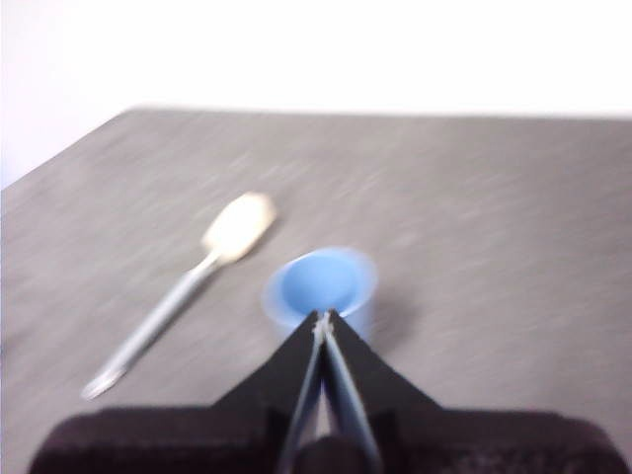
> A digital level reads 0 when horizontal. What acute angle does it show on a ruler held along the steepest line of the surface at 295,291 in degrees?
~76 degrees
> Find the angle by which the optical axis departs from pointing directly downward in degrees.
~50 degrees
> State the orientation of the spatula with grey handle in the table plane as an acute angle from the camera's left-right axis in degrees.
~52 degrees
